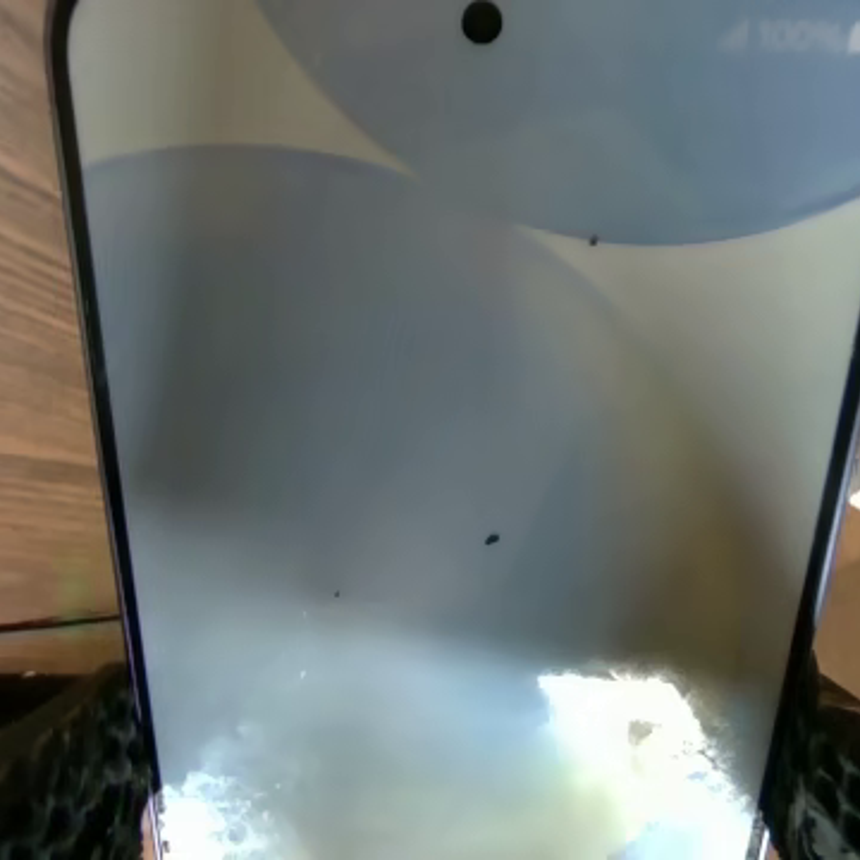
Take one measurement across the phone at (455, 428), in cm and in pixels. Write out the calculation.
Actual size ~ 7.5 cm
Endpoints: (96, 428), (856, 428)
Apparent size = 856 - 96 = 760 px
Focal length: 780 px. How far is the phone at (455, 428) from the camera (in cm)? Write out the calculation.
Distance = focal length * actual size / apparent size = 780 * 7.5 / 760 = 7.7 cm
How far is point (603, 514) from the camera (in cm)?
7.9
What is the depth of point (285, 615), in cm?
8.5
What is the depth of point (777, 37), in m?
0.063
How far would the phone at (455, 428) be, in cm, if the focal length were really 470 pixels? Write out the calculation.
Distance = focal length * actual size / apparent size = 470 * 7.5 / 760 = 4.6 cm
